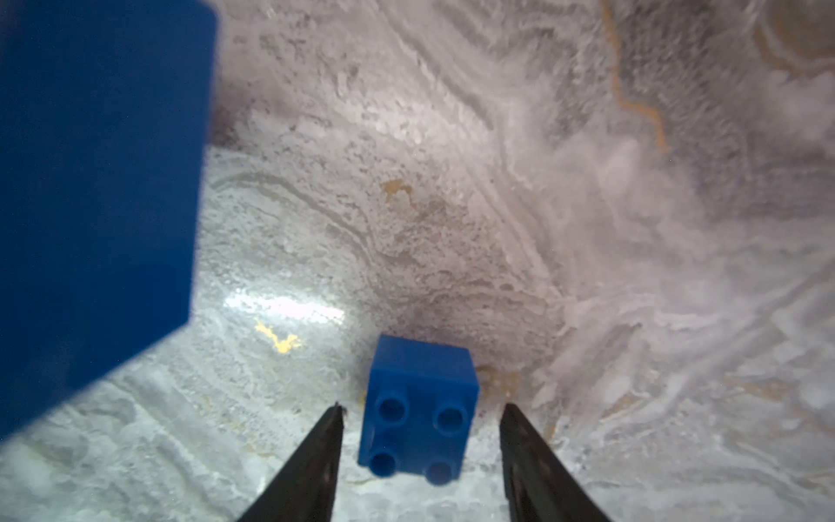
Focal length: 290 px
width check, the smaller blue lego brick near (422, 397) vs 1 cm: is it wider Yes.
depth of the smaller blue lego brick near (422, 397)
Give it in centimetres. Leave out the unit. 8.2
